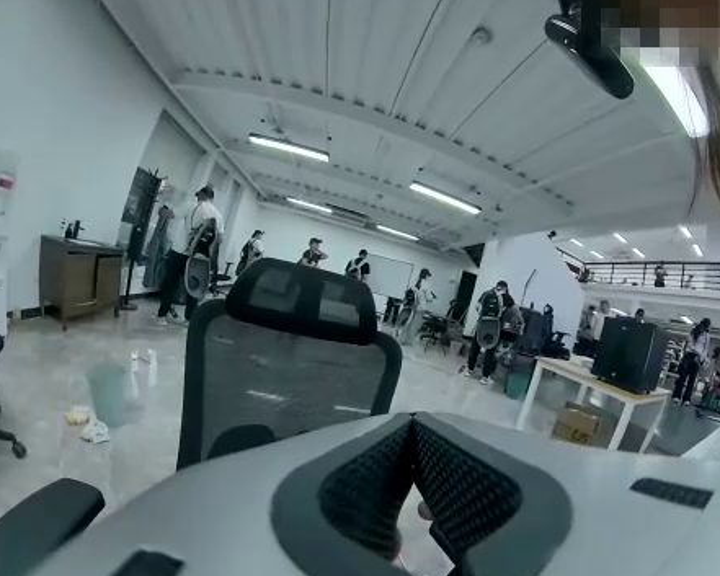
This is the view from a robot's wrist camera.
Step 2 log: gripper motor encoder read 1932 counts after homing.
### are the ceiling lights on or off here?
They're on

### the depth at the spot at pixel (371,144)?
10.8 feet

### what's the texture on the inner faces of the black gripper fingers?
They have a repeating grid of small raised or dimpled cells.

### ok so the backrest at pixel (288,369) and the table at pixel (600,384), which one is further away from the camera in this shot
The table

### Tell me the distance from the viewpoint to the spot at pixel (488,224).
14.4 feet

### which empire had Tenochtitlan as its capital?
Tenochtitlan was the capital of the Aztec Empire.

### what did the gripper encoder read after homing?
1932 counts

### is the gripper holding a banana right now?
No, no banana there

